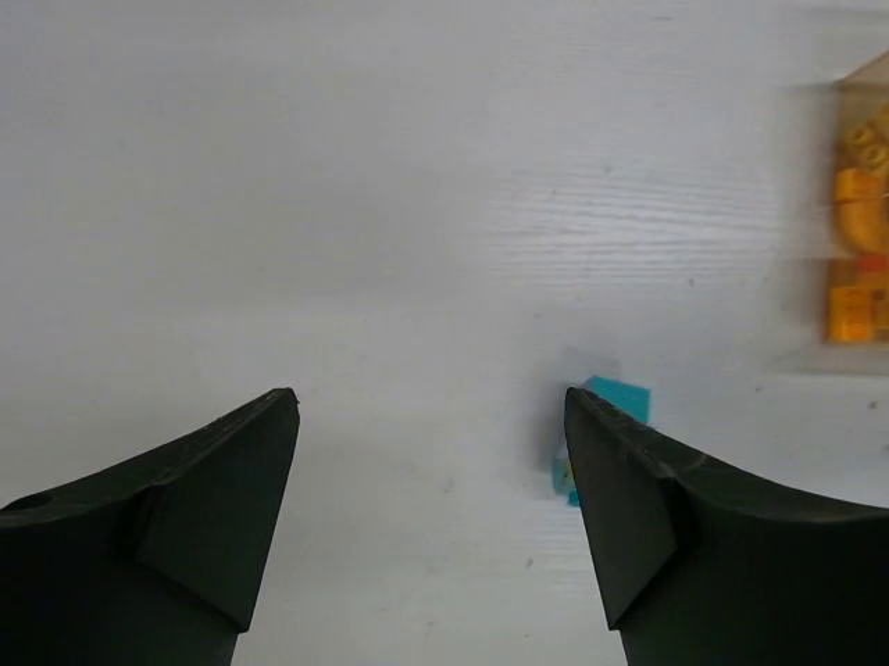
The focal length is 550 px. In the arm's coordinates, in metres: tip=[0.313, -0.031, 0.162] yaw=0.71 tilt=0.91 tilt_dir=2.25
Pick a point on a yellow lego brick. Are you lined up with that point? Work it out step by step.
Yellow lego brick: at (850, 311)
Going straight down, the gripper lands at: (425, 375)
Gap right in the picture: about 0.235 m
Gap up in the picture: about 0.034 m
Picture right, in the arm's axes = (cos(yaw), sin(yaw)) = (cos(0.71), sin(0.71)) = (0.758, 0.652)
Picture up, in the arm's axes = (-sin(yaw), cos(yaw)) = (-0.652, 0.758)
Move = gap right * picture right + gap up * picture up = 0.235 * (0.758, 0.652) + 0.034 * (-0.652, 0.758) = (0.156, 0.179) m
Goal = tip + move = (0.313, -0.031) + (0.156, 0.179) = (0.469, 0.148) m
Length of the move = sqrt(0.156^2 + 0.179^2) = 0.237 m
Lined up (within 0.02 m)? 0.237 >= 0.02, so no
